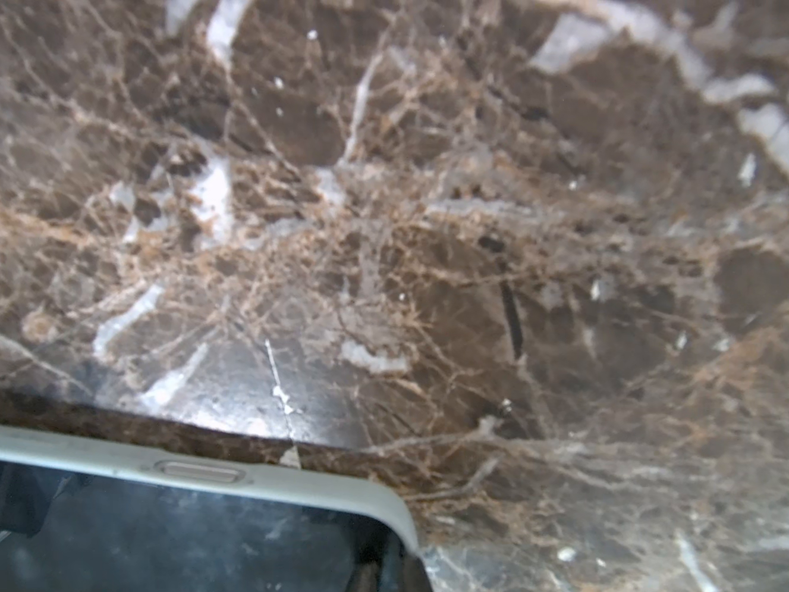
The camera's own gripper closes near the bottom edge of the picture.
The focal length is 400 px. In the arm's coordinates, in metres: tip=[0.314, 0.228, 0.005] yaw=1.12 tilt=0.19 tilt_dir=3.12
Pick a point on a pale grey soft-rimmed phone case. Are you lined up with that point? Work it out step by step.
Pale grey soft-rimmed phone case: pixel (342, 491)
Going straight down, the gripper lands at: (385, 564)
Offset right in the picture ≈ -0.010 m
Offset up in the picture ≈ 0.019 m
Picture right, in the arm's axes = (cos(yaw), sin(yaw)) = (cos(1.12), sin(1.12)) = (0.436, 0.900)
Picture up, in the arm's axes = (-sin(yaw), cos(yaw)) = (-0.900, 0.436)
Move = offset right · picture right + offset up · picture up = -0.010 · (0.436, 0.900) + 0.019 · (-0.900, 0.436) = (-0.021, -0.001) m
Target = tip + move = (0.314, 0.228) + (-0.021, -0.001) = (0.293, 0.227) m
Length of the move = √((-0.021)² + (-0.001)²) = 0.021 m
Lined up (within 0.02 m)? 0.021 ≥ 0.02, so no
